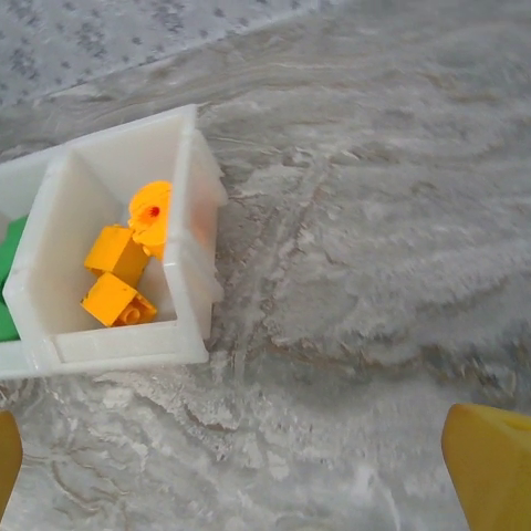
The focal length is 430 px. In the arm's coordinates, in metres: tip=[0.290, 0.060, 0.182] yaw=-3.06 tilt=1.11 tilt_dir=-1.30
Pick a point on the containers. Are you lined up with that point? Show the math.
Containers: at (121, 349)
Spot straight below the gripper: (347, 514)
Gap right in the picture ~ -0.120 m
Gap up in the picture ~ 0.094 m
Picture right, in the arm's axes = (cos(yaw), sin(yaw)) = (cos(-3.06), sin(-3.06)) = (-0.997, -0.082)
Picture up, in the arm's axes = (-sin(yaw), cos(yaw)) = (0.082, -0.997)
Move = gap right * picture right + gap up * picture up = -0.120 * (-0.997, -0.082) + 0.094 * (0.082, -0.997) = (0.127, -0.084) m
Goal = tip + move = (0.290, 0.060) + (0.127, -0.084) = (0.417, -0.024) m
Distance to move = sqrt(0.127**2 + (-0.084)**2) = 0.152 m
Lined up (within 0.02 m)? 0.152 >= 0.02, so no
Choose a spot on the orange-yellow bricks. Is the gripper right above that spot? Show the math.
Orange-yellow bricks: at (121, 277)
Spot straight below the gripper: (347, 514)
Gap right in the picture ~ -0.138 m
Gap up in the picture ~ 0.163 m
Picture right, in the arm's axes = (cos(yaw), sin(yaw)) = (cos(-3.06), sin(-3.06)) = (-0.997, -0.082)
Picture up, in the arm's axes = (-sin(yaw), cos(yaw)) = (0.082, -0.997)
Move = gap right * picture right + gap up * picture up = -0.138 * (-0.997, -0.082) + 0.163 * (0.082, -0.997) = (0.151, -0.151) m
Goal = tip + move = (0.290, 0.060) + (0.151, -0.151) = (0.441, -0.091) m
Distance to move = sqrt(0.151**2 + (-0.151)**2) = 0.214 m
Lined up (within 0.02 m)? 0.214 >= 0.02, so no
